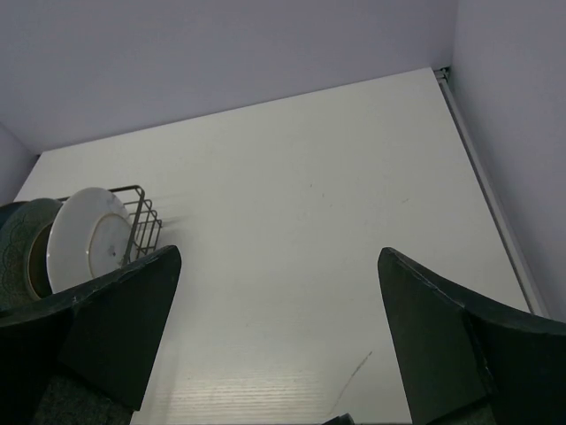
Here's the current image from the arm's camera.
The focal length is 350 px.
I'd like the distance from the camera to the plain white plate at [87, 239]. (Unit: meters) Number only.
0.504

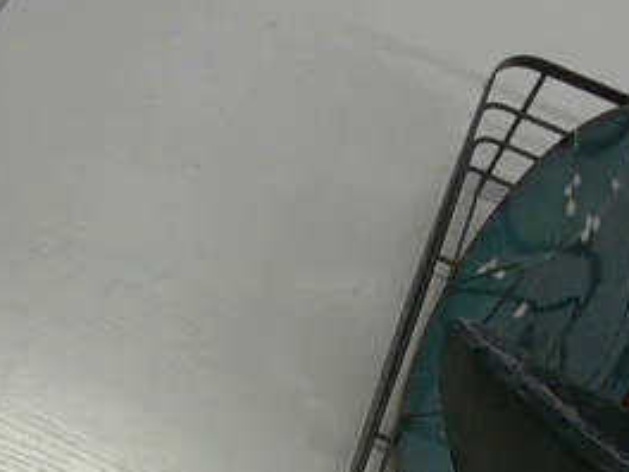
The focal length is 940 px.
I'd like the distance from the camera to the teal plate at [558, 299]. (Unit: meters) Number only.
0.407

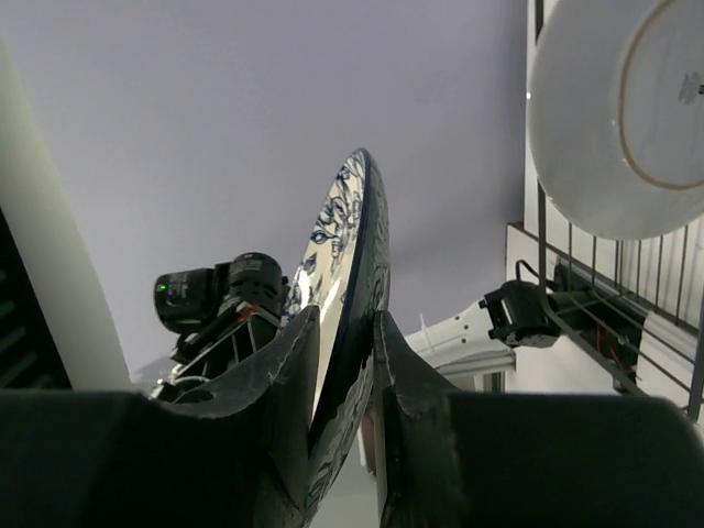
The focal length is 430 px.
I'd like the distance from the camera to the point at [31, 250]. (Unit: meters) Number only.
1.686

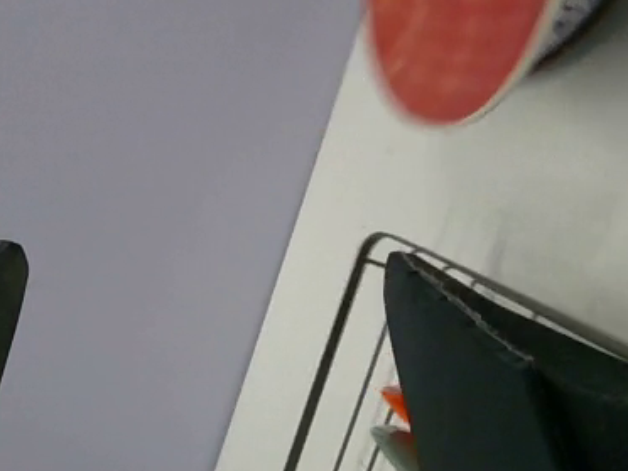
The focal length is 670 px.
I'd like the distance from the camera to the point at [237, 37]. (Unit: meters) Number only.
0.733

